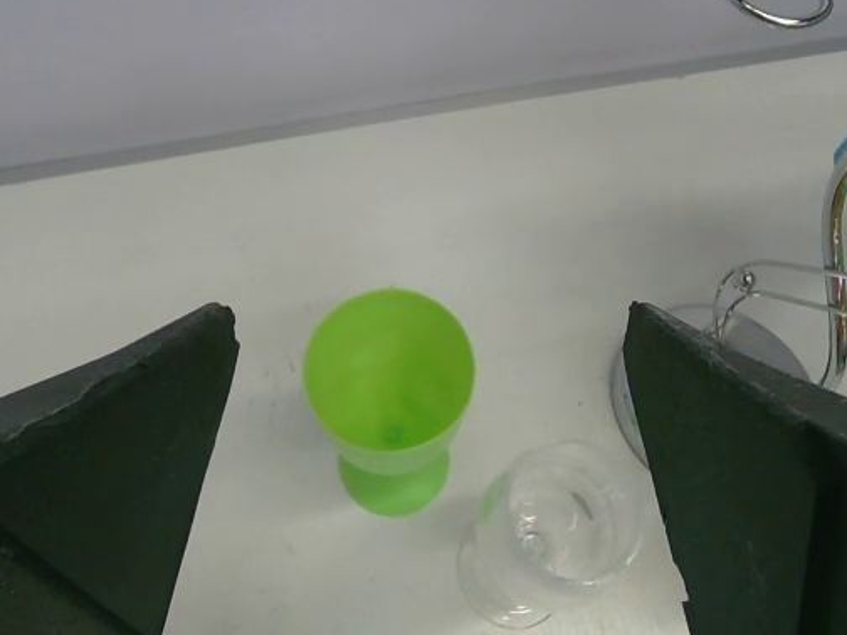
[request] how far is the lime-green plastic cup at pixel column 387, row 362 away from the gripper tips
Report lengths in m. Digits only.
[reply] 0.237
